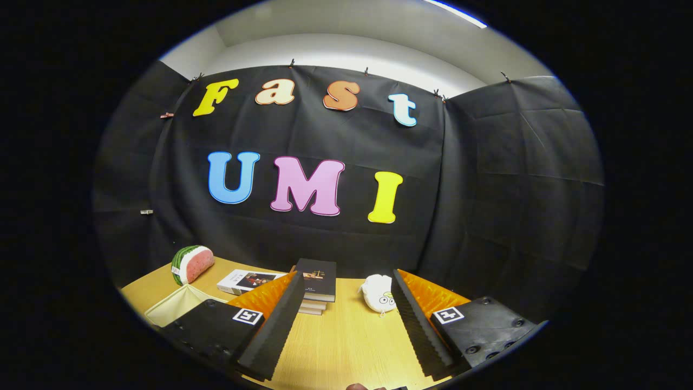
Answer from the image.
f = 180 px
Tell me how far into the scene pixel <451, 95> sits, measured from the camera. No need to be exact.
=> Around 101cm.
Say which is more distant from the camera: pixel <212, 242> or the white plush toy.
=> The farther one is pixel <212, 242>.
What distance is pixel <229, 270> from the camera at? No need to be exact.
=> Its depth is about 65cm.
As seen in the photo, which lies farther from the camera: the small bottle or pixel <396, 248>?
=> I can't tell, because I don't see any small bottle.
